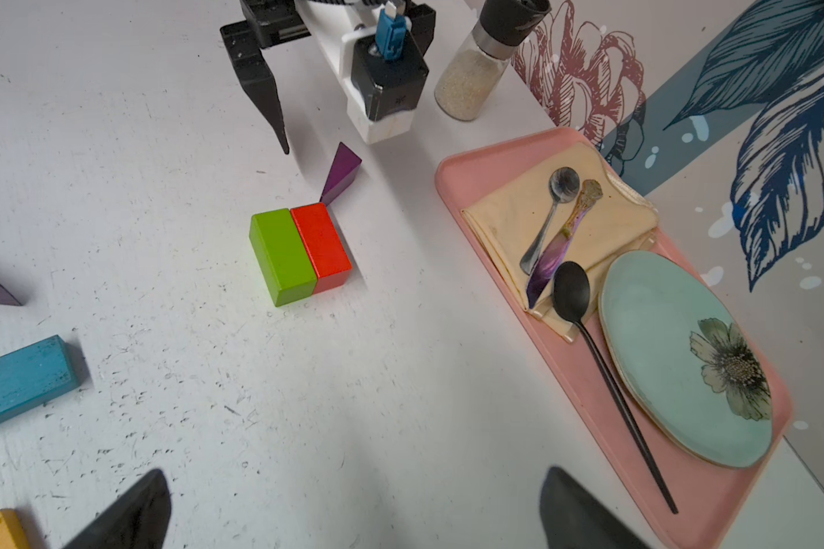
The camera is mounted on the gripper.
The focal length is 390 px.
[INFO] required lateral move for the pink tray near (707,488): Right
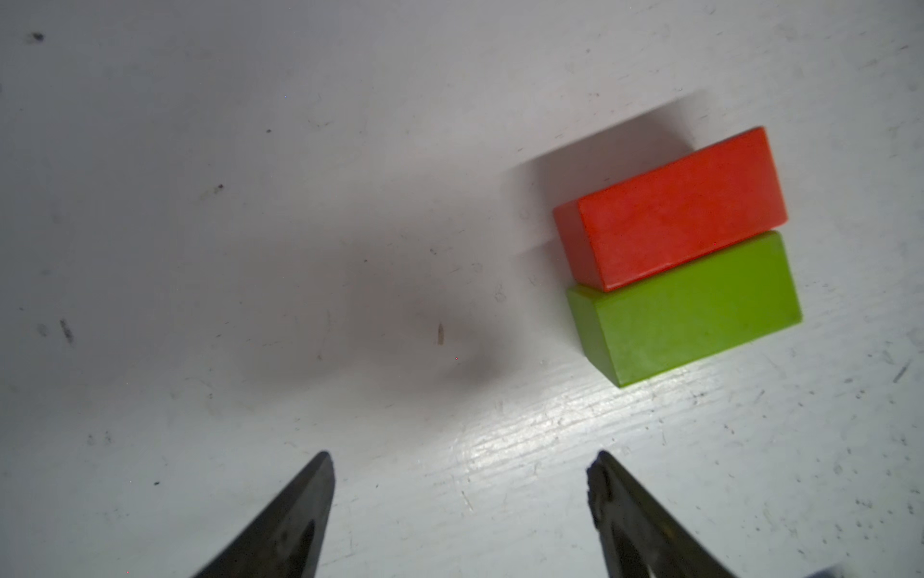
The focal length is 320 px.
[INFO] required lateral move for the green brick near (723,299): Right
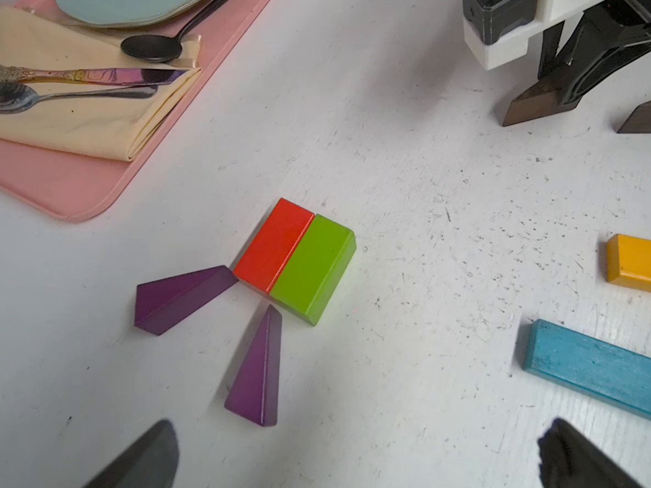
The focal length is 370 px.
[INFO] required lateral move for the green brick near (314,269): Left
